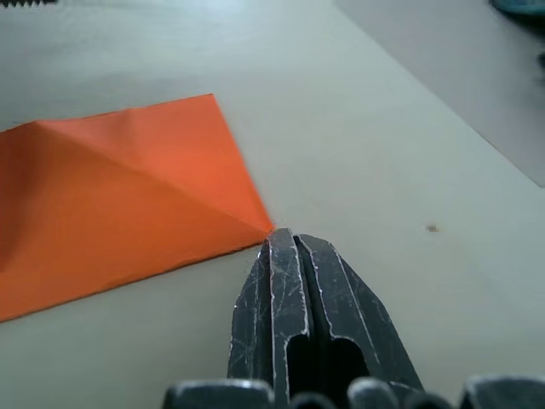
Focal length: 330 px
### What's the distance to the spot at pixel (147, 100) from the camera position? Give it in mm.
About 146 millimeters

### Looking at this photo, what's the depth of the spot at pixel (231, 239)? Give it in mm.
About 105 millimeters

### How far is the spot at pixel (185, 233) from where the picture was taken? Give it in mm.
About 106 millimeters

### Which of the spot at pixel (68, 260) and the spot at pixel (256, 164) is at the front, depth-wise?
The spot at pixel (68, 260)

### The spot at pixel (446, 232) and the spot at pixel (126, 100): which is further from the camera?
The spot at pixel (126, 100)

### Tell me how far it is between the spot at pixel (126, 100) and the spot at pixel (68, 260). Give it in mm.
About 79 millimeters

### What distance separates the spot at pixel (185, 233) from the spot at pixel (147, 100)? Give it in mm.
About 73 millimeters

